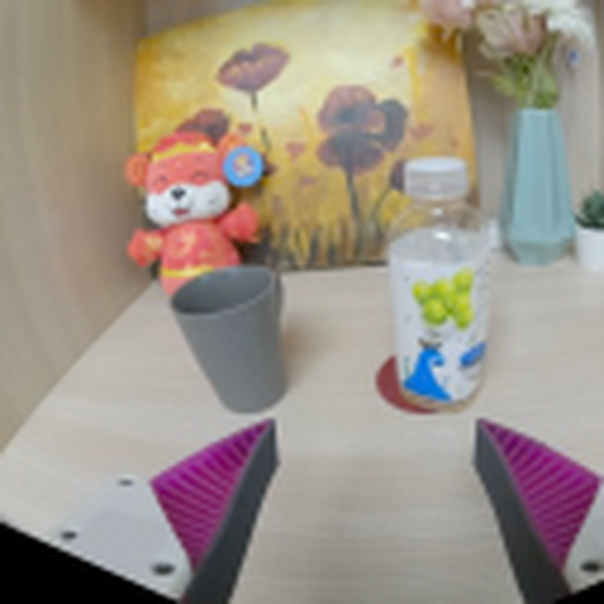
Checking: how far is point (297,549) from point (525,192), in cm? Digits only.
44.3
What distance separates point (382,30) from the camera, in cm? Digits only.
46.3
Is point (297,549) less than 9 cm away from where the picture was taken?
no
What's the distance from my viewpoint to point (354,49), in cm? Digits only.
48.0
